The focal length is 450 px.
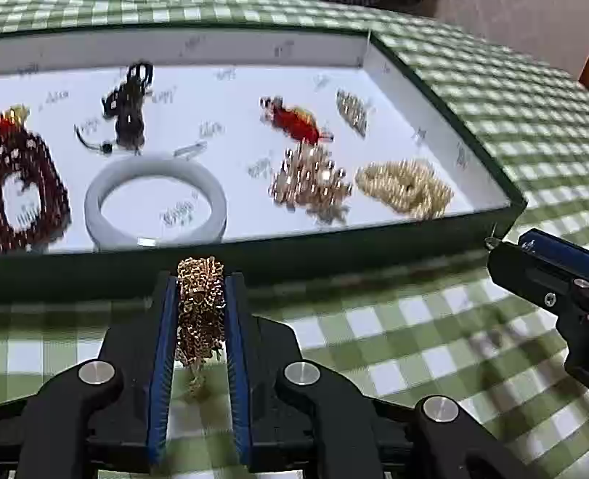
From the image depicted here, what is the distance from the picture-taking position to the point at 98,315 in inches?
6.69

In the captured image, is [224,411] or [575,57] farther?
[575,57]

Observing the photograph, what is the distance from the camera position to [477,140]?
26.3 centimetres

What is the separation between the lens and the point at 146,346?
0.291ft

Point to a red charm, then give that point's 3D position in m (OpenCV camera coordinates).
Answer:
(291, 118), at (-0.001, -0.076, 0.278)

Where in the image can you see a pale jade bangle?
(155, 203)

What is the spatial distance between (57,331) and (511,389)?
20.5cm

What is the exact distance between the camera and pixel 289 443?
0.234 feet

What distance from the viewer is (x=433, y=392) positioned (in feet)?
0.601

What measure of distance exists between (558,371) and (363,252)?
0.429ft

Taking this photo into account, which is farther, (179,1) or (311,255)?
(179,1)

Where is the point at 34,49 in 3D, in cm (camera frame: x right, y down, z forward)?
(-18.3, -13.5, 26.0)

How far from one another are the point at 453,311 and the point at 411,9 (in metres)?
1.743

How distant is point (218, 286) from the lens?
127 millimetres

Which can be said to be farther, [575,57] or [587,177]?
[575,57]

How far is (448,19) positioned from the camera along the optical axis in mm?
1574

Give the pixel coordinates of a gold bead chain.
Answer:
(405,187)

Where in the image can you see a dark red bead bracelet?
[19,187]

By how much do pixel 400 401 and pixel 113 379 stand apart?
5.32 inches

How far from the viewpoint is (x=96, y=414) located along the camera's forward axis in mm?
70

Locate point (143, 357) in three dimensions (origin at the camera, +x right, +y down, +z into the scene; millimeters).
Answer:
(-30, 25, 85)
